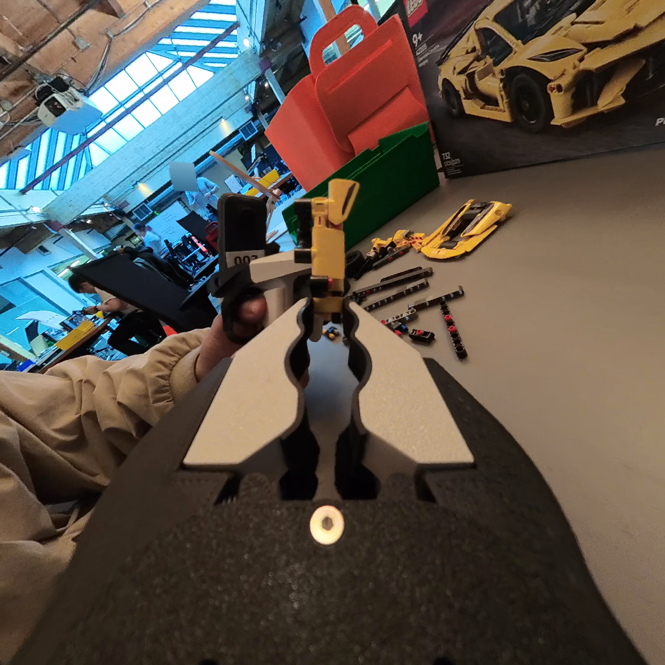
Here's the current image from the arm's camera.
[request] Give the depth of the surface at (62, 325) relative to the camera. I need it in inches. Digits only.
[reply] 119
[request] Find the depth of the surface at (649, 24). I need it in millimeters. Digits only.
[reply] 232
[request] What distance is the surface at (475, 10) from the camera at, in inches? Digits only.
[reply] 13
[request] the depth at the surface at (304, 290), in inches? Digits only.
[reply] 8
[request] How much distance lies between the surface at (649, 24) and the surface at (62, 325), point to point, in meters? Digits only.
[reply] 4.23
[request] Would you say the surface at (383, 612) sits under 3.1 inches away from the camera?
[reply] Yes.
